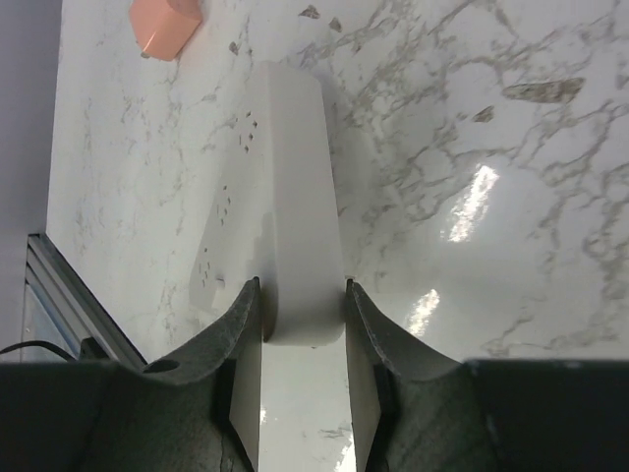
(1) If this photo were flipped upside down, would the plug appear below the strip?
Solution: yes
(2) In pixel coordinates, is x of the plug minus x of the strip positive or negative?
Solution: negative
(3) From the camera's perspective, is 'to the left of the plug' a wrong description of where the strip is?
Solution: yes
